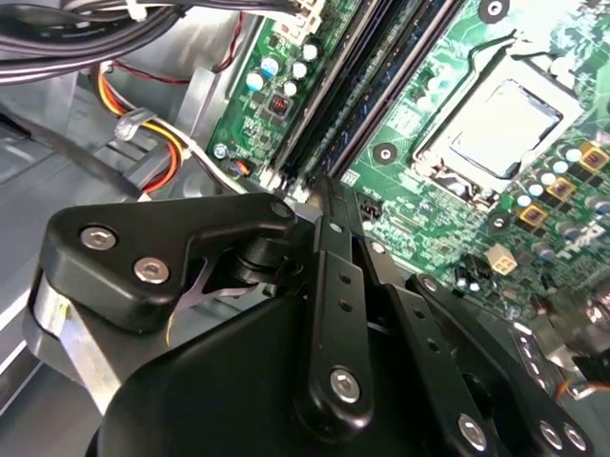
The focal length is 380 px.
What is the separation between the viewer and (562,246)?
21.0cm

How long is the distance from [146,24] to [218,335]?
4.28 inches

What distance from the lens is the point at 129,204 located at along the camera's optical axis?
8.8 cm

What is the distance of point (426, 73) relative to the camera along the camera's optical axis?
0.552 ft

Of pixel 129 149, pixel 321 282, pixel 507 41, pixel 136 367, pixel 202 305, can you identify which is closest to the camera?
pixel 136 367

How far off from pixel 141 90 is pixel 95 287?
0.16m

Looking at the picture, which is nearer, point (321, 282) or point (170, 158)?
point (321, 282)

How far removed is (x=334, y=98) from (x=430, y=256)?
0.11 meters

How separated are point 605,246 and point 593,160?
0.06 m

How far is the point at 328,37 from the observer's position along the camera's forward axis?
0.527 ft

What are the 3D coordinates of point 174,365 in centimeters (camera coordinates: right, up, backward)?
(-2.1, -2.3, -6.2)

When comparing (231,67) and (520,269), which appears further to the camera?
(520,269)

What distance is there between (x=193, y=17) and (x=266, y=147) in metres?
0.07

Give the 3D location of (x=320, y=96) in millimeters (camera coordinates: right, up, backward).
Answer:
(7, 55, -161)

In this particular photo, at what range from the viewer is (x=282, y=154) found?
0.18 meters

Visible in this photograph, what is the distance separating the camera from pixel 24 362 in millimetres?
148

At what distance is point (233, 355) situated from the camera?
0.07 m

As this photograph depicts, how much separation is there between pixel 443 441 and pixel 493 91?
6.01 inches

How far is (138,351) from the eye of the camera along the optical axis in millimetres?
70

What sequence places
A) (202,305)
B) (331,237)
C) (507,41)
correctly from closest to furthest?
1. (331,237)
2. (507,41)
3. (202,305)

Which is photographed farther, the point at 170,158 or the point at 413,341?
the point at 170,158

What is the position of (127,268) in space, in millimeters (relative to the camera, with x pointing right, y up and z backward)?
(-34, -8, -71)

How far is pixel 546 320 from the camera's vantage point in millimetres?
229
